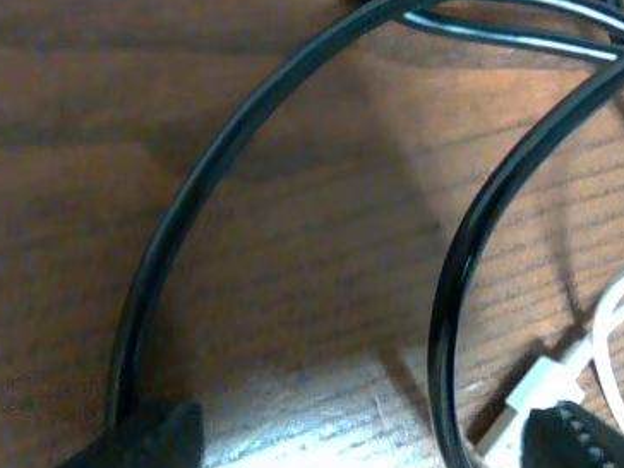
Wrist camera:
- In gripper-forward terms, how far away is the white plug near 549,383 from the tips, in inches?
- 0.9 in in the pointing direction.
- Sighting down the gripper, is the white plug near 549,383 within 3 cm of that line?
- Nope
